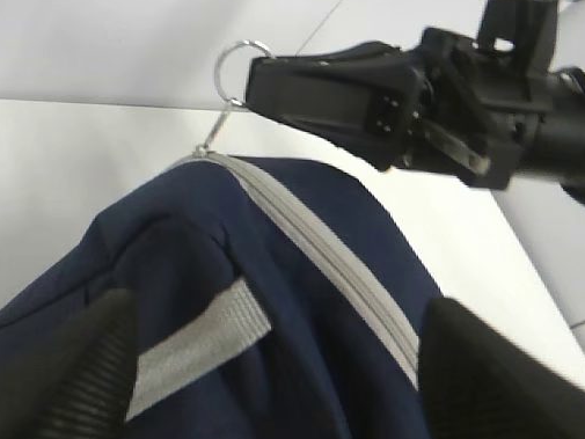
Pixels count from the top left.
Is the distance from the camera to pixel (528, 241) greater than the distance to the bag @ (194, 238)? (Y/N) Y
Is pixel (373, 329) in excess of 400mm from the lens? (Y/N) N
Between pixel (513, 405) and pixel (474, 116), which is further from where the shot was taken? pixel (474, 116)
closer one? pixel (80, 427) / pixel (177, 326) pixel (80, 427)
